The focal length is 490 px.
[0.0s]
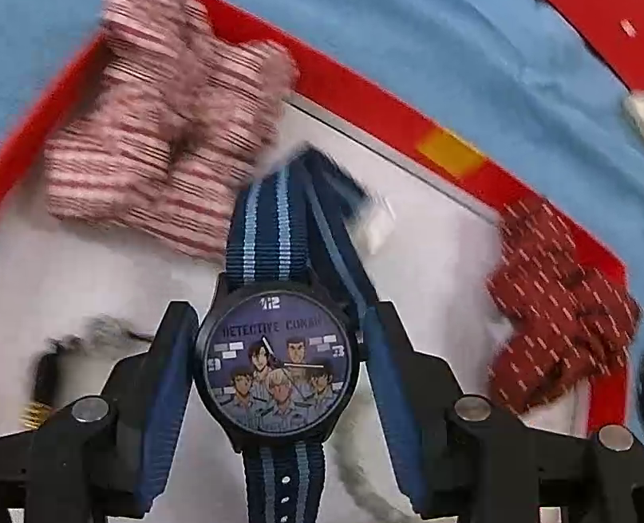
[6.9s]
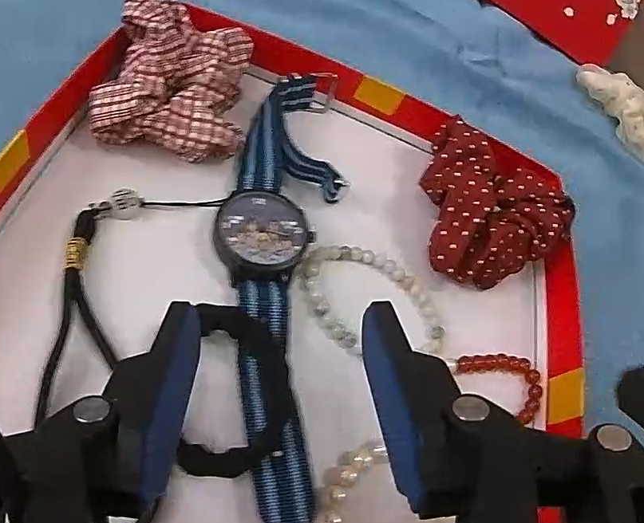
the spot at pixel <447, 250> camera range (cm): 21.5
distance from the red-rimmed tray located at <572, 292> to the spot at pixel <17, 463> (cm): 24.2
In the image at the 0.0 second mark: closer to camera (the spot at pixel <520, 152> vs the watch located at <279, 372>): watch located at <279, 372>
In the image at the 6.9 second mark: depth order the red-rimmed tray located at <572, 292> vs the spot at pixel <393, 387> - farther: red-rimmed tray located at <572, 292>
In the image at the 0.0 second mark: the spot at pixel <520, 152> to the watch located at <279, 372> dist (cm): 20.7
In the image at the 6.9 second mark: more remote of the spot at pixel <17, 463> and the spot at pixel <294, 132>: spot at pixel <294, 132>
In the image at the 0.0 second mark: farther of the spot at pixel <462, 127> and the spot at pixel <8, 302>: spot at pixel <462, 127>
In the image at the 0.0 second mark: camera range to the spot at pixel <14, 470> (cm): 6.7
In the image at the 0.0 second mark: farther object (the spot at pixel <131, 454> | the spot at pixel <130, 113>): spot at pixel <130, 113>
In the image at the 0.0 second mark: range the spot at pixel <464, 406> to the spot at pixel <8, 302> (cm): 11.5
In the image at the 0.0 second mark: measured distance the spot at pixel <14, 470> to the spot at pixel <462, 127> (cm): 23.1
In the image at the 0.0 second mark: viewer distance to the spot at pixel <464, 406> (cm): 8.4
